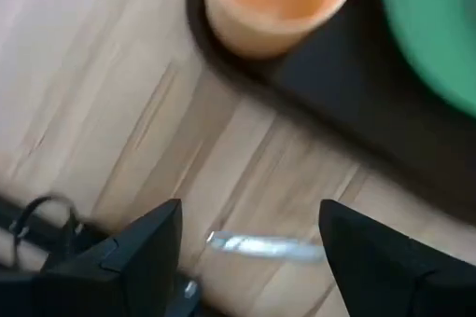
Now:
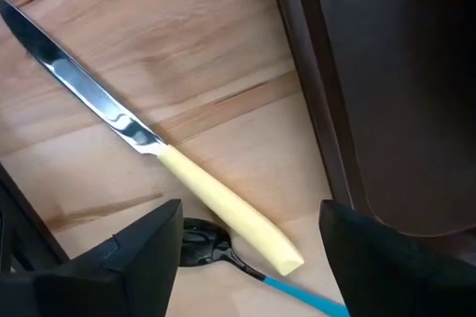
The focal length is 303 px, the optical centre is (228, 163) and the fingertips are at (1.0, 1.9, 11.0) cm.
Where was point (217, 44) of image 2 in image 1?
[316, 182]
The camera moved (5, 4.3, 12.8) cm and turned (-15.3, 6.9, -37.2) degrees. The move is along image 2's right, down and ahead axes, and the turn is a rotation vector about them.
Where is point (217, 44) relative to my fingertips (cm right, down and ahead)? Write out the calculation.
Same point in image 1: (316, 182)
Lens distortion: small
With the camera's turn undone = (316, 182) rotated by (15.3, -6.9, 37.2) degrees = (276, 144)
Shift in y = 144 - 44 = 100 px
Pixels from centre = 144 - 163 = -19 px
Depth = (focal length * move down - pixels from centre * move ahead) / shift = (303 * 4.3 - (-19) * 12.8) / 100 = (1302.9 - (-243.2)) / 100 = 1546.1 / 100 = 15.5 cm
Right of the camera = (x - centre x) * depth / focal length = (217 - 228) * 15.5 / 303 = -0.6 cm
Down from the camera = (y - centre y) * depth / focal length = (44 - 163) * 15.5 / 303 = -6.1 cm
From the fingertips = (right, down, depth) - fingertips = (-0.6, -6.1, 15.5) - (1.0, 1.9, 11.0) = (-1.6, -8.0, 4.5) cm
Between the fingers? no
